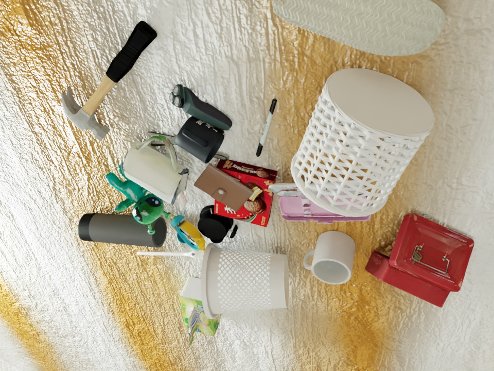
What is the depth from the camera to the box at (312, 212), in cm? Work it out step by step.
Edge pixels: (276, 183), (365, 221)
Real span across the view ≈ 20.9 cm
Apparent span = √((365 − 276)² + (221 − 183)²) = 97 px
Focal length ≈ 470 px
Distance = focal length × real span / apparent span = 470 × 20.9 / 97 = 101.3 cm
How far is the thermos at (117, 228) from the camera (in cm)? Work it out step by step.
Edge pixels: (78, 226), (166, 233)
Real span across the view ≈ 24.6 cm
Apparent span = √((166 − 78)² + (233 − 226)²) = 88 px
Distance = focal length × real span / apparent span = 470 × 24.6 / 88 = 131.4 cm
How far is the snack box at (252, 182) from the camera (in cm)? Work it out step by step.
Edge pixels: (216, 166), (275, 181)
Real span across the view ≈ 14.4 cm
Apparent span = √((275 − 216)² + (181 − 166)²) = 61 px
Distance = focal length × real span / apparent span = 470 × 14.4 / 61 = 111.0 cm
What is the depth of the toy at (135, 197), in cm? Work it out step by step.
Edge pixels: (105, 175), (170, 216)
Real span across the view ≈ 19.5 cm
Apparent span = √((170 − 105)² + (216 − 175)²) = 77 px
Distance = focal length × real span / apparent span = 470 × 19.5 / 77 = 119.0 cm
